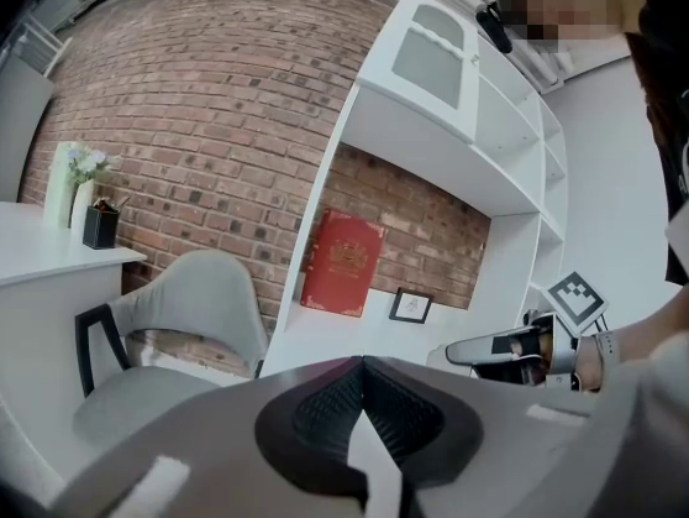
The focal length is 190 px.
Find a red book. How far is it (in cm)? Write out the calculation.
Location: (345, 257)
Endpoints: (311, 256), (373, 273)
Size in pixels = sqrt((373 - 311)^2 + (273 - 256)^2) = 64 px
Actual size: about 17.8 cm
Distance = focal length * actual size / size in pixels = 190 * 17.8 / 64 = 52.8 cm
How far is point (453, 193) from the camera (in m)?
0.655
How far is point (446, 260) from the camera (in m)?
0.780
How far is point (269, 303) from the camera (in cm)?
58.3
